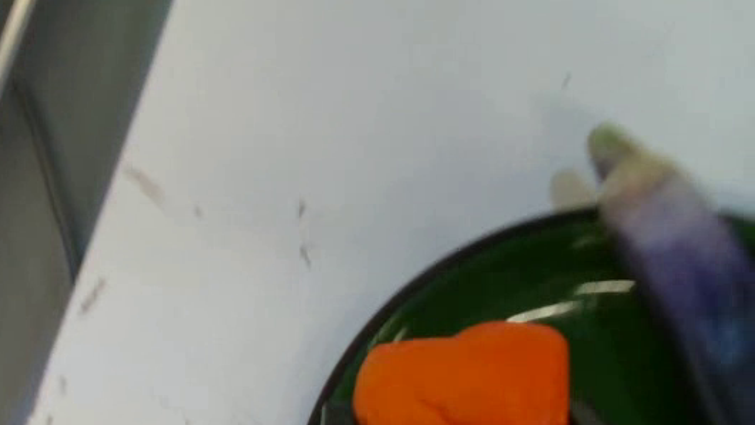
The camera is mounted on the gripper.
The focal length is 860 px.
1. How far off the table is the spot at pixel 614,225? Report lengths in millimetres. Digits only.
51
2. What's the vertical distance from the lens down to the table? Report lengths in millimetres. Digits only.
323
